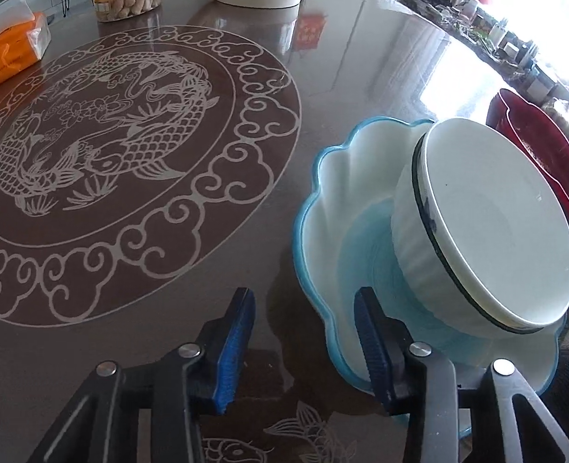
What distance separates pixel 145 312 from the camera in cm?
13.3

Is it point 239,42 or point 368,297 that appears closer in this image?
point 368,297

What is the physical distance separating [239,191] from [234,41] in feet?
0.666

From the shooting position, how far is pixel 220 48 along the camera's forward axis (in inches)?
9.89

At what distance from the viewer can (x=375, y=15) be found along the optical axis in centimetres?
39.2

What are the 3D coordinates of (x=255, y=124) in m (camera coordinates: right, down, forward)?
(-0.022, -0.080, 0.204)

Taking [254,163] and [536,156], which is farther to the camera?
[536,156]

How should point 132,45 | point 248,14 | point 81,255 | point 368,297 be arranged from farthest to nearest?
point 248,14 > point 132,45 > point 81,255 > point 368,297

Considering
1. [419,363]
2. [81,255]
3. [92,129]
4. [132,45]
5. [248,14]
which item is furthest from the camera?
[248,14]

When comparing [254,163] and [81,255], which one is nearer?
[81,255]

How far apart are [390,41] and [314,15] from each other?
12.0 cm

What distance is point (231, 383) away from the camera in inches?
3.06

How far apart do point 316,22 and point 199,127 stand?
0.269 metres

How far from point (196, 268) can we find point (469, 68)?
51.9 centimetres

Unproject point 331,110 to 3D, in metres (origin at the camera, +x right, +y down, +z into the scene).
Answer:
(0.039, -0.103, 0.227)

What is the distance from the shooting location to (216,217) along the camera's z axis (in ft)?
0.539

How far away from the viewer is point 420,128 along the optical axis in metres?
0.155

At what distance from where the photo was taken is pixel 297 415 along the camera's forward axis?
0.122 metres

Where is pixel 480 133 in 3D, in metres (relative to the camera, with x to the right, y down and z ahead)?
(0.109, -0.054, 0.127)

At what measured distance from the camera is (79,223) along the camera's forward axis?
0.147 meters

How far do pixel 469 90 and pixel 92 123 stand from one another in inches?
17.93

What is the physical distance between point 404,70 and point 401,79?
0.103 feet

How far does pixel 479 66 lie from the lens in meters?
0.389
